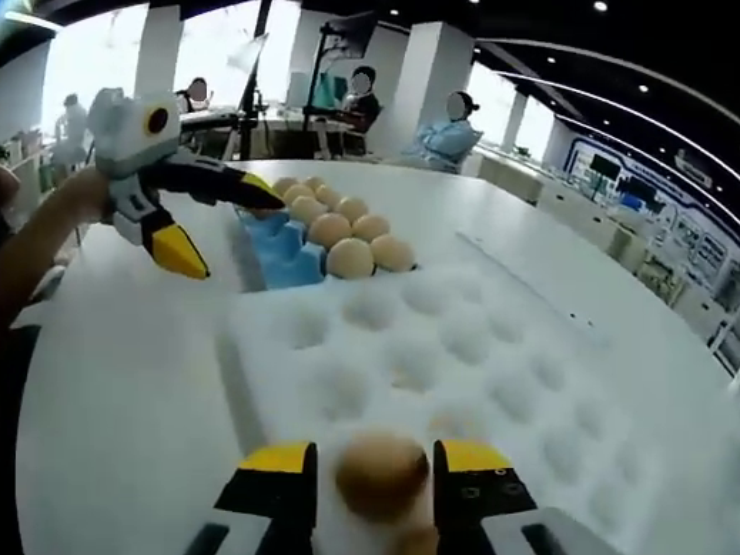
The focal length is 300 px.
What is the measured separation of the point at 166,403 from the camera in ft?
0.478

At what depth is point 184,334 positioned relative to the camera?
197mm

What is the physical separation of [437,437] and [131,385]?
197 mm

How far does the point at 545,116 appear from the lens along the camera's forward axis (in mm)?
5815

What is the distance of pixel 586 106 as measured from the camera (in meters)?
4.553

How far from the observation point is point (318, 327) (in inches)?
7.52

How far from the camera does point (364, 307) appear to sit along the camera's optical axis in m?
0.216

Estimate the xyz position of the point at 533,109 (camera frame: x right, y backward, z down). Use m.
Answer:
(3.887, -5.639, -4.157)

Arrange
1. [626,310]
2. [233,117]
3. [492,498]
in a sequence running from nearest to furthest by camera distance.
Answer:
1. [492,498]
2. [626,310]
3. [233,117]

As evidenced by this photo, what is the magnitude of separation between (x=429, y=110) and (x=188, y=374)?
15.037 feet

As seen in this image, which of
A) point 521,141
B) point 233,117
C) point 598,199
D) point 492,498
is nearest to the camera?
point 492,498

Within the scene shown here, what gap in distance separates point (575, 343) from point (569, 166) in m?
8.285

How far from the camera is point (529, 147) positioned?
20.026 feet

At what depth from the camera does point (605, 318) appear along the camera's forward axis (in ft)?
1.184

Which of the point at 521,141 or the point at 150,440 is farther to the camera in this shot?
the point at 521,141

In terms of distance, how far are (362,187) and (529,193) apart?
295.0 cm

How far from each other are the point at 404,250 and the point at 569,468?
222 mm

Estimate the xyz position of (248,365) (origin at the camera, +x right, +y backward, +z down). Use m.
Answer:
(-0.069, -0.156, 0.049)

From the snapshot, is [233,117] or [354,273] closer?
[354,273]

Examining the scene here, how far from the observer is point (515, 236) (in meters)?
0.564

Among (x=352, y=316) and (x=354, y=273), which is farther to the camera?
(x=354, y=273)

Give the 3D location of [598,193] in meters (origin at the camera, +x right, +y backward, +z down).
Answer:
(4.350, -4.401, -1.729)

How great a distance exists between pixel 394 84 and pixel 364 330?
5.392 metres
